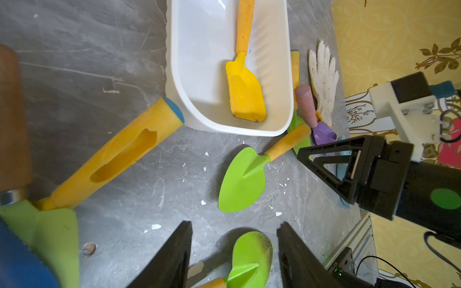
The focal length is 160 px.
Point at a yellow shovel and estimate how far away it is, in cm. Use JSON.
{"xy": [245, 92], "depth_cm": 23.6}
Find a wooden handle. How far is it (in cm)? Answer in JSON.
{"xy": [300, 133], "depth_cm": 28.7}
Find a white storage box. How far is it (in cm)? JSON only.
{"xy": [200, 21], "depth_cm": 22.0}
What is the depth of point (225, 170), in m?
0.223
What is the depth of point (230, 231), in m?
0.218
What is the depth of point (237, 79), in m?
0.235
